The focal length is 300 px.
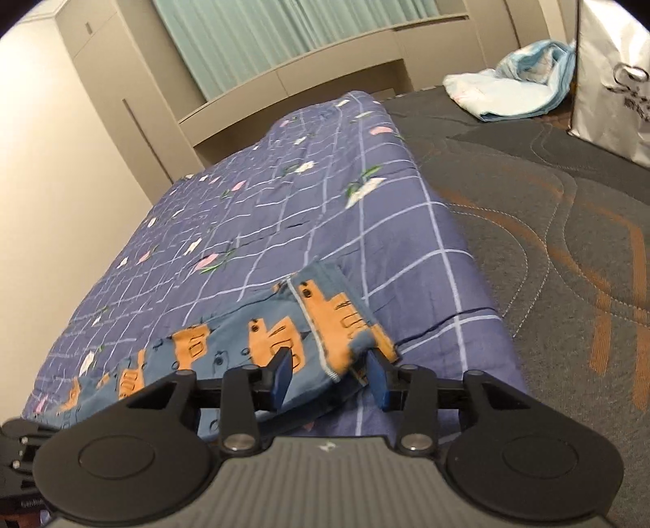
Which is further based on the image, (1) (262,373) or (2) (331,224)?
(2) (331,224)

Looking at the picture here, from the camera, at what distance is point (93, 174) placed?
1401 millimetres

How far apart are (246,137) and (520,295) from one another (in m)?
1.979

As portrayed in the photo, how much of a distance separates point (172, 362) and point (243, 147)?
1.960 meters

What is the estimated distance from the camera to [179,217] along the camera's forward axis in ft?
2.478

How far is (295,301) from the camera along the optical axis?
0.234 m

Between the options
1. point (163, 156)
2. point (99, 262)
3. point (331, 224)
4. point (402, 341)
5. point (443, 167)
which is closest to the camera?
point (402, 341)

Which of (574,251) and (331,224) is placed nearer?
(574,251)

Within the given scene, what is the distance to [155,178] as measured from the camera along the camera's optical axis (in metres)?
1.769

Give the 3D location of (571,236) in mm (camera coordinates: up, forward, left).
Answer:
(45, 227, -242)

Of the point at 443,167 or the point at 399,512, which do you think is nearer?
the point at 399,512

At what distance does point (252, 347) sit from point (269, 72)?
1.673 metres

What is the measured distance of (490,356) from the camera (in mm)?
140

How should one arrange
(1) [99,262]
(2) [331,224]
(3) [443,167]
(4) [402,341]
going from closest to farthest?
(4) [402,341] → (2) [331,224] → (3) [443,167] → (1) [99,262]

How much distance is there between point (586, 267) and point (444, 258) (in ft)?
0.489

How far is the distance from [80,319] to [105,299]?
113 mm

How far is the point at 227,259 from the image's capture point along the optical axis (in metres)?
0.378

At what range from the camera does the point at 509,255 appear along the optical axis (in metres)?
0.250

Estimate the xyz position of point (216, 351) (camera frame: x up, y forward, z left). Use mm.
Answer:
(-59, 239, 95)

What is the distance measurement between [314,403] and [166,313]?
0.259 metres

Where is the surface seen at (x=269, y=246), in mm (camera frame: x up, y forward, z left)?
(44, 364, 73)

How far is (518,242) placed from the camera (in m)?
0.257

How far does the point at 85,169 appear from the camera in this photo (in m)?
1.337
